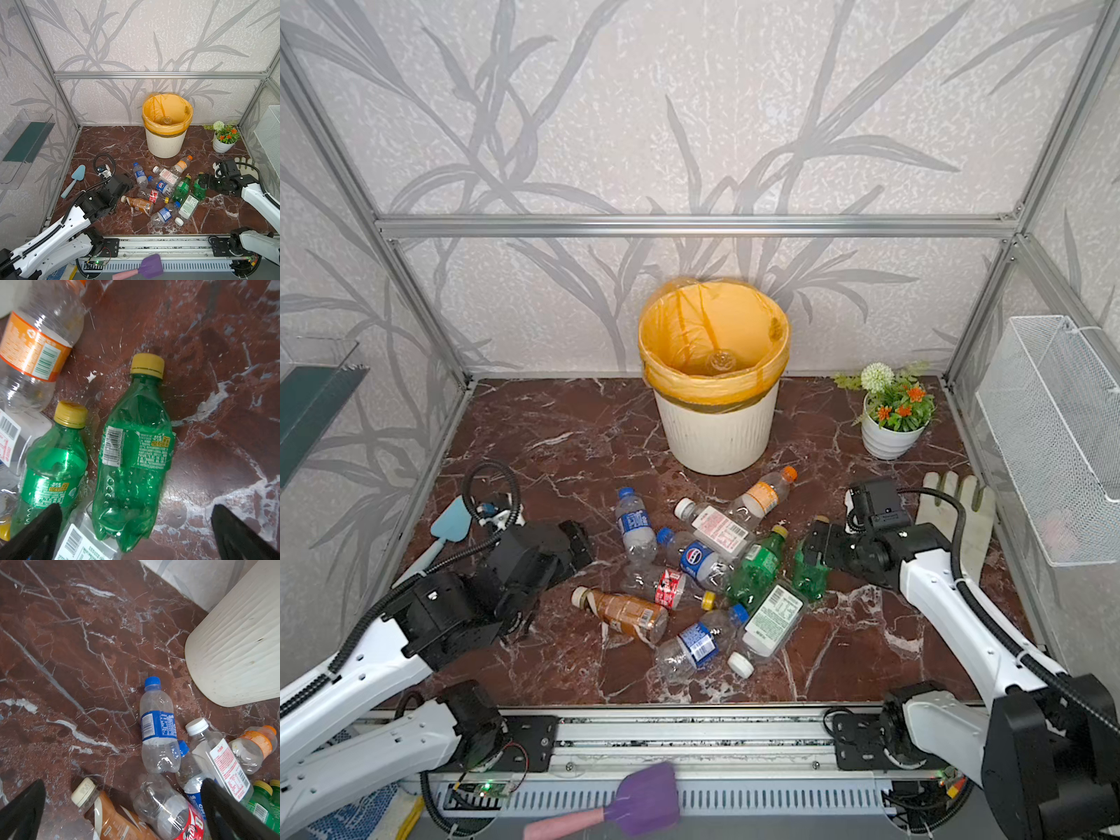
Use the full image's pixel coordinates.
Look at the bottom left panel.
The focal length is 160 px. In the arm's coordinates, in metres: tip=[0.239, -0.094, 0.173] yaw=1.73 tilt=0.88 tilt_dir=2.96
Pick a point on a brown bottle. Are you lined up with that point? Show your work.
Brown bottle: pixel (113, 819)
Going straight down, the gripper lands at: (79, 772)
Error right in the picture: about 0.040 m
Error up in the picture: about -0.050 m
Picture right, in the arm's axes = (cos(yaw), sin(yaw)) = (cos(1.73), sin(1.73)) = (-0.159, 0.987)
Picture up, in the arm's axes = (-sin(yaw), cos(yaw)) = (-0.987, -0.159)
Move = error right * picture right + error up * picture up = 0.040 * (-0.159, 0.987) + (-0.050) * (-0.987, -0.159) = (0.043, 0.047) m
New position = tip + move = (0.239, -0.094) + (0.043, 0.047) = (0.282, -0.047) m
Length of the move = sqrt(0.043^2 + 0.047^2) = 0.064 m
Lined up (within 0.02 m)? 0.064 >= 0.02, so no
